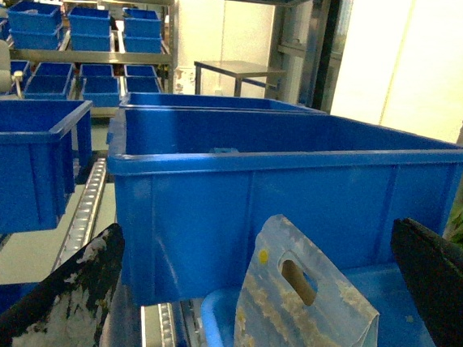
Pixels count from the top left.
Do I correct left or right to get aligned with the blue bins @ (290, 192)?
Right.

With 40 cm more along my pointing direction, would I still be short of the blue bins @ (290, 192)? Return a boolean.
False

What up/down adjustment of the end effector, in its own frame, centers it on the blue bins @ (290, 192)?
Down 14.5 cm.

